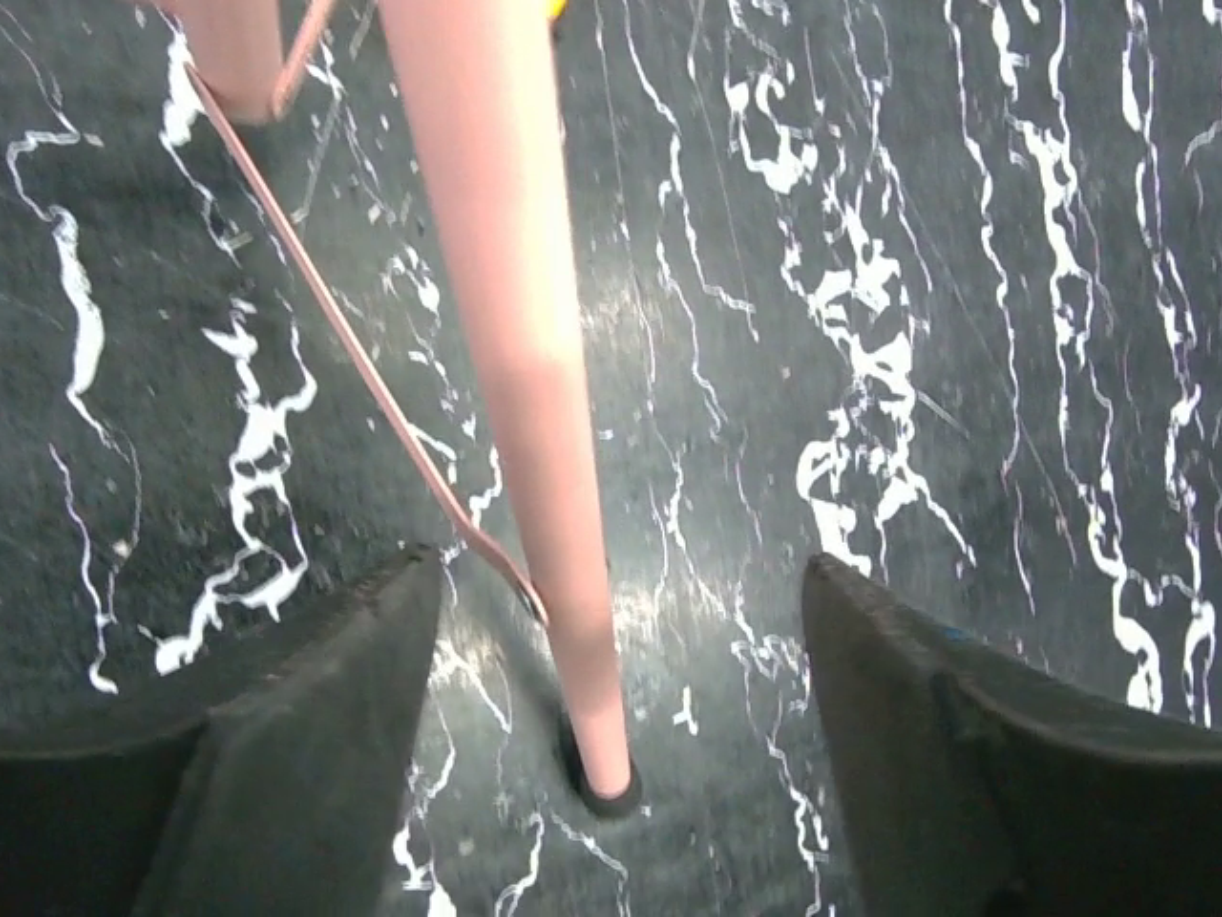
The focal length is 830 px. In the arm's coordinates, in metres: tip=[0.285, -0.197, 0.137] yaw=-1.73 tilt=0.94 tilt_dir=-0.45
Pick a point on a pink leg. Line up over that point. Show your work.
Pink leg: at (535, 392)
Going straight down, the gripper lands at: (484, 525)
Gap right in the image ≈ -0.027 m, ignoring height (the point only appears right of the landing spot because of the viewpoint)
Gap up in the image ≈ 0.026 m
Image right, in the arm's axes = (cos(yaw), sin(yaw)) = (cos(-1.73), sin(-1.73)) = (-0.159, -0.987)
Image up, in the arm's axes = (-sin(yaw), cos(yaw)) = (0.987, -0.159)
Move = gap right × image right + gap up × image up = -0.027 × (-0.159, -0.987) + 0.026 × (0.987, -0.159) = (0.030, 0.023) m
New position = tip + move = (0.285, -0.197) + (0.030, 0.023) = (0.315, -0.174) m
Distance to move = √(0.030² + 0.023²) = 0.038 m
Already lined up (within 0.02 m)? 0.038 ≥ 0.02, so no
